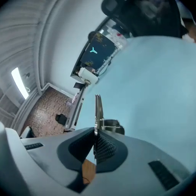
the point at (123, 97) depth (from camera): 21.3 cm
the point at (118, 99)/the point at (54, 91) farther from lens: The point at (54, 91)
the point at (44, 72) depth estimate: 183.1 cm
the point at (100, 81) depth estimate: 50.7 cm
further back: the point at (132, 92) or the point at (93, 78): The point at (93, 78)
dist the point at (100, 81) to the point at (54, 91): 290.7 cm
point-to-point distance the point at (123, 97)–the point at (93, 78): 36.8 cm
